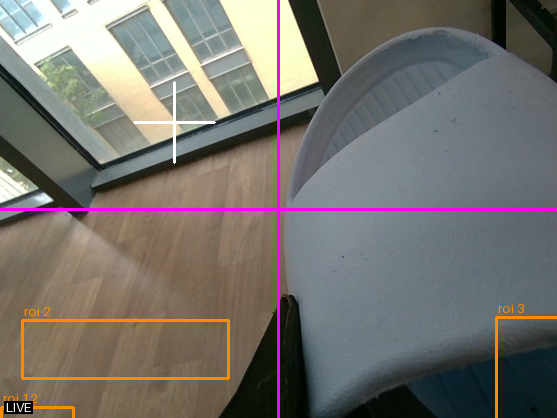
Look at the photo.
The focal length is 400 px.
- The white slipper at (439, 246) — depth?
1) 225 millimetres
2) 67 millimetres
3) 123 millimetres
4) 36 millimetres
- 2)
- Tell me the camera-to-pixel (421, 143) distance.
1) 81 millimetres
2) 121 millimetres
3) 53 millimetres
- 1)
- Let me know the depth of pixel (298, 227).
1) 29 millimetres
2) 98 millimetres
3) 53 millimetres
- 2)
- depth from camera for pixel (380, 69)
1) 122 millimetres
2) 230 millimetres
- 1)
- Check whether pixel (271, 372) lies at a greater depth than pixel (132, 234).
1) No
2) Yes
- 1)
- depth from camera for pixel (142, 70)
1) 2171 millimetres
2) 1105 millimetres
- 2)
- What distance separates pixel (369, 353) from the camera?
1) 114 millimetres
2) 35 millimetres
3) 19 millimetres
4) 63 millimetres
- 4)
